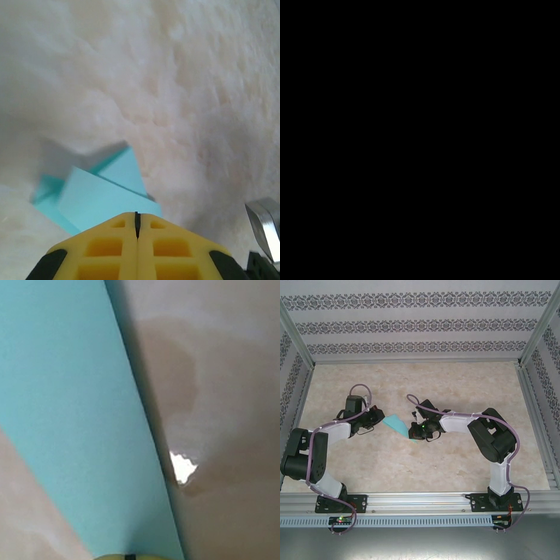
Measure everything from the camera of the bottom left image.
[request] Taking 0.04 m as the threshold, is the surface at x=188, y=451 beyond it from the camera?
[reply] yes
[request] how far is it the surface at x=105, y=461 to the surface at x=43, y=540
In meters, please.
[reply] 0.034 m
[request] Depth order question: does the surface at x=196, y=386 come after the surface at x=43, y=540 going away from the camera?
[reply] no
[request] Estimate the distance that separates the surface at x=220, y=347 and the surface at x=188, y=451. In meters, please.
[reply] 0.019 m
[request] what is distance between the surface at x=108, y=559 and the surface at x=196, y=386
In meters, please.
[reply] 0.036 m
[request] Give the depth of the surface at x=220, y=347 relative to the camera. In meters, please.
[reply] 0.073 m
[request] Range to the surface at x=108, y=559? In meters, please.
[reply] 0.088 m
